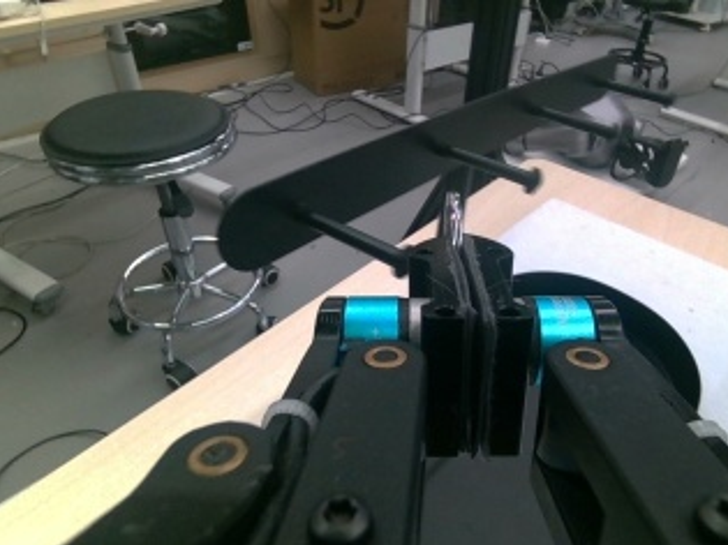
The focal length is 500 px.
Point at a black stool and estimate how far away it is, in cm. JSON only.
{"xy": [137, 137], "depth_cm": 84.3}
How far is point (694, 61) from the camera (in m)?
3.264
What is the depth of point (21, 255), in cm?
137.9
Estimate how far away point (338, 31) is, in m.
2.272
